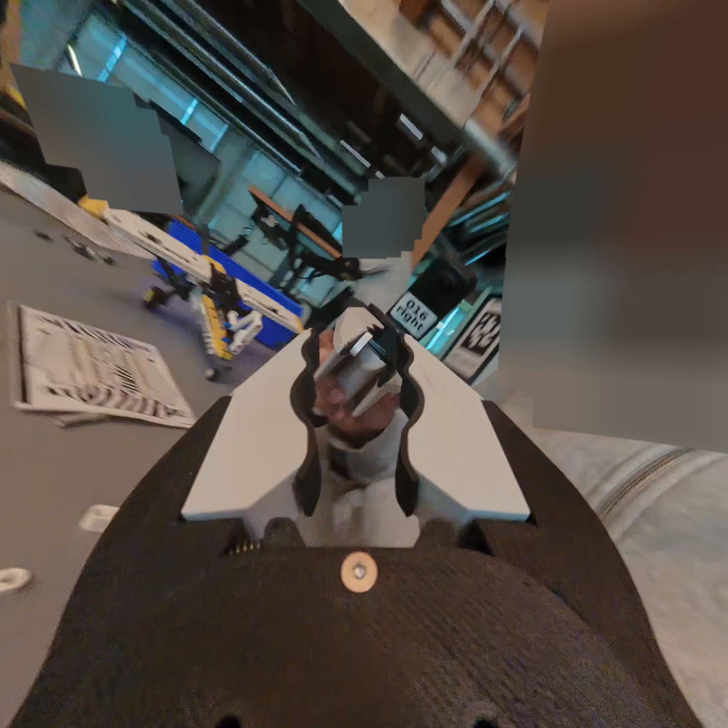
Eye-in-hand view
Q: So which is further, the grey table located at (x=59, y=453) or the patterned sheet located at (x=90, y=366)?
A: patterned sheet
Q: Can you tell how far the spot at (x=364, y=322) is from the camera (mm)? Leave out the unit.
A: 199
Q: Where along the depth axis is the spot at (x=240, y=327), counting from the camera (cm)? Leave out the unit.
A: 33.1
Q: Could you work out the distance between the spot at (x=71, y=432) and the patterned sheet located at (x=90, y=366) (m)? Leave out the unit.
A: 0.077
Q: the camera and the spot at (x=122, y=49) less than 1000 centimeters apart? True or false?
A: True.
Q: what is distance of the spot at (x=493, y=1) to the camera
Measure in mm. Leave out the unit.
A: 2203
